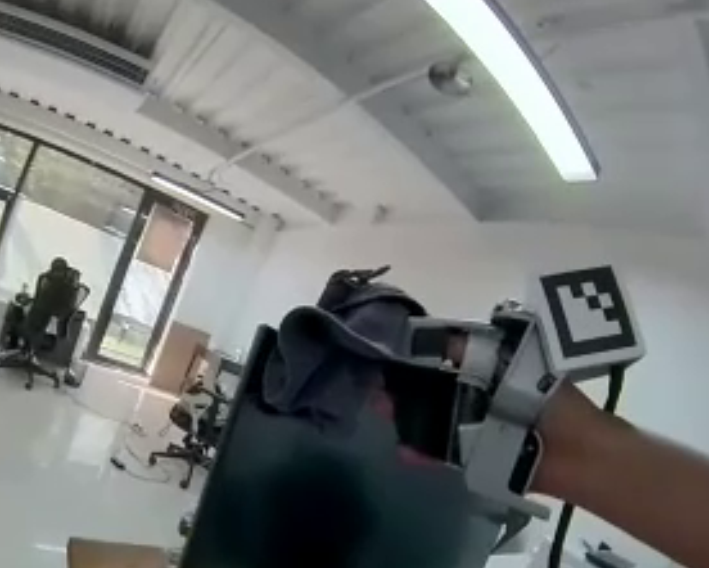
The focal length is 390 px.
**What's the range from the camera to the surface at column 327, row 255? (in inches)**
173.8 in

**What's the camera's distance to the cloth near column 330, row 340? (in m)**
0.238 m

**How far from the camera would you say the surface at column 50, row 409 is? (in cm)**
230.4 cm

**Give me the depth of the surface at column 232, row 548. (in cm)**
22.6 cm

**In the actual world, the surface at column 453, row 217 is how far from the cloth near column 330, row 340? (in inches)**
133.4 in

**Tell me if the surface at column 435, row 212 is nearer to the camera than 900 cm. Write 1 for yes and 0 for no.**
1

